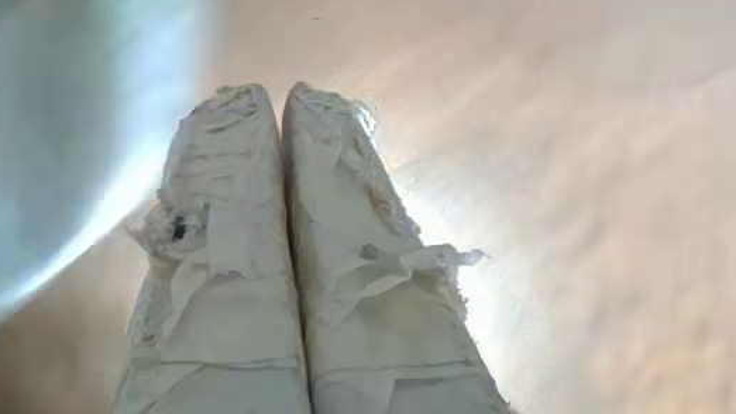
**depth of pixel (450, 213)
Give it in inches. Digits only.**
24.2

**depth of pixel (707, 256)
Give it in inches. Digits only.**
26.3

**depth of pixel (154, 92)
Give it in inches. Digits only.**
21.4

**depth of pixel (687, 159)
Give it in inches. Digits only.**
24.9

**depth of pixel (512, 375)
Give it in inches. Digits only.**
26.7

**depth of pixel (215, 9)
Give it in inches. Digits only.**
21.2

